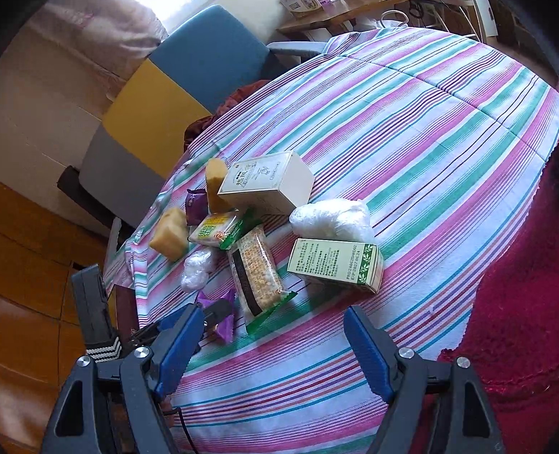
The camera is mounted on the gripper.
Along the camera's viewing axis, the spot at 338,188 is 22.4 cm out.
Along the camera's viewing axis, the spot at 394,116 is 22.0 cm out.
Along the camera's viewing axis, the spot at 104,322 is 11.7 cm out.
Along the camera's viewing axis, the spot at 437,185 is 16.1 cm out.
